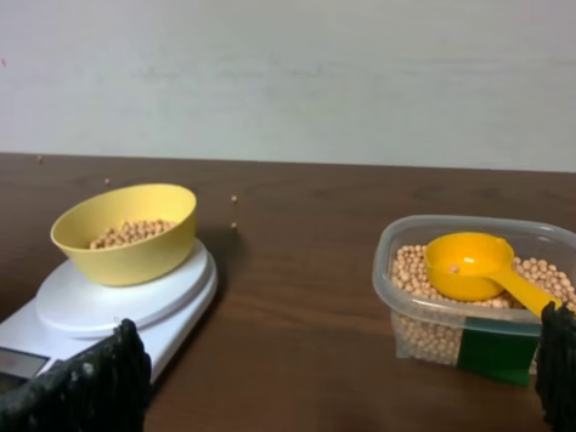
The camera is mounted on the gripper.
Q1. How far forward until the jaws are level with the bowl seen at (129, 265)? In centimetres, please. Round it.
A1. 19 cm

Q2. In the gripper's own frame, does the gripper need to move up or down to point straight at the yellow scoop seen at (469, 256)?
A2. down

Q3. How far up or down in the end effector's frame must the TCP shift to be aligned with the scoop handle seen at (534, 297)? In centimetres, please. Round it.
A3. down by 7 cm

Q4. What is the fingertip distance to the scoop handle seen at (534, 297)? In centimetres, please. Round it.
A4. 19 cm

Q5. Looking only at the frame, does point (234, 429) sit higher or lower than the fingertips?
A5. lower

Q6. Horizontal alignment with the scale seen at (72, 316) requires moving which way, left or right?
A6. left

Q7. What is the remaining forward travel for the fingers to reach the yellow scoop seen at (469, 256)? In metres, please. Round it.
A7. 0.20 m

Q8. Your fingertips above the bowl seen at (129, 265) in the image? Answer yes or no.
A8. no

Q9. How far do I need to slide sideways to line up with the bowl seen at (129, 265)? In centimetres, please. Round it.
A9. left by 16 cm

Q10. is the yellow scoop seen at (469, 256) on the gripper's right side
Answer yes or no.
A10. yes

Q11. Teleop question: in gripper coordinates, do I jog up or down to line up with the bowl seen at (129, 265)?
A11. down

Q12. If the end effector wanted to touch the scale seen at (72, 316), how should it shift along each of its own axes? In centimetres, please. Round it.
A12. left by 20 cm, down by 12 cm and forward by 17 cm

